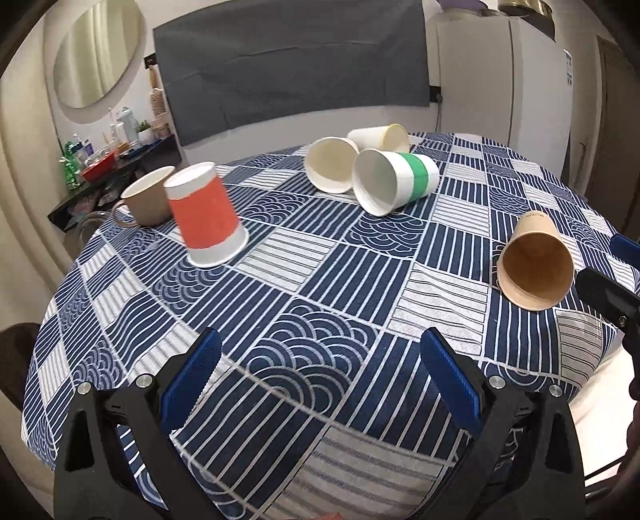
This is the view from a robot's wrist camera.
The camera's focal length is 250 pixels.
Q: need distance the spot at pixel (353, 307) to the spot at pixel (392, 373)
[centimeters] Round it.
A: 6 cm.
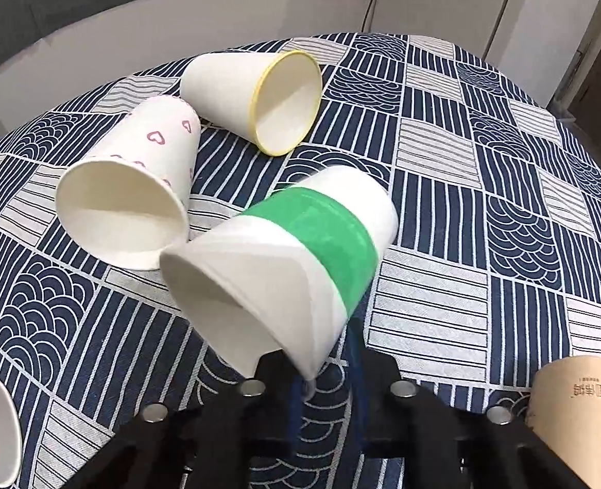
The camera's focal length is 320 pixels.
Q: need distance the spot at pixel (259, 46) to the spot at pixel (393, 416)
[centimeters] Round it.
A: 39 cm.
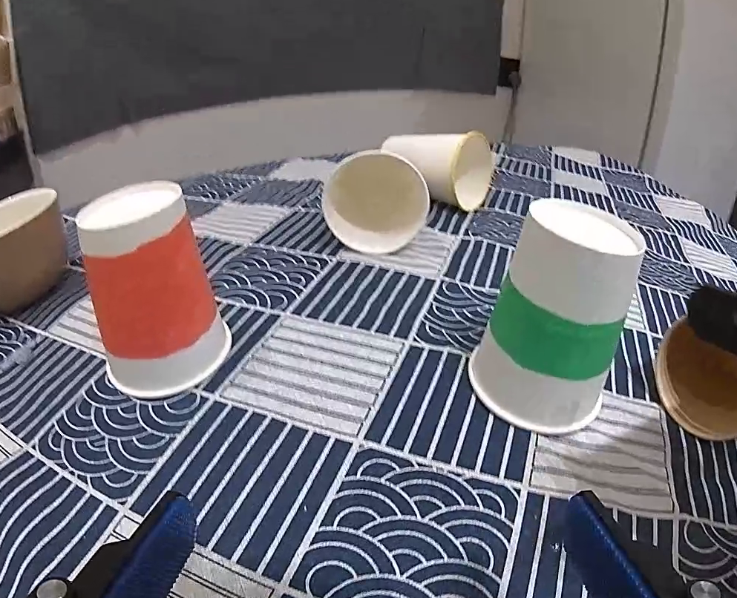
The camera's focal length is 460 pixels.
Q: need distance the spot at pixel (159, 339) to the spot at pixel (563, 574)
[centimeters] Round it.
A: 20 cm.
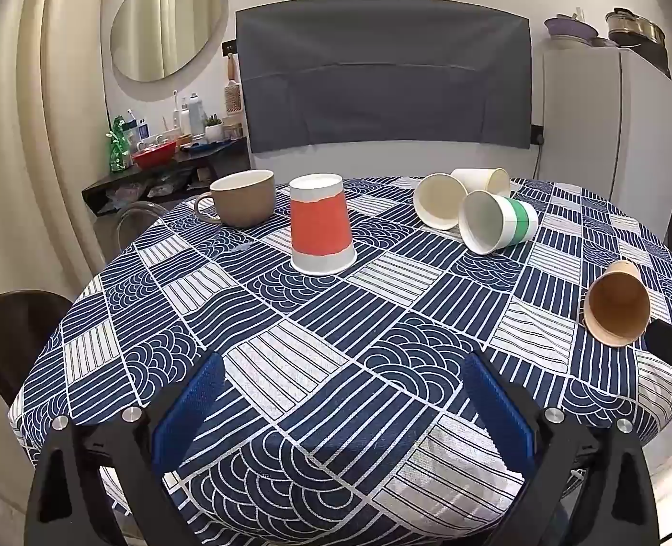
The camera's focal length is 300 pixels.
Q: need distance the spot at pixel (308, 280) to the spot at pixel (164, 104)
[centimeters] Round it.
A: 114 cm.
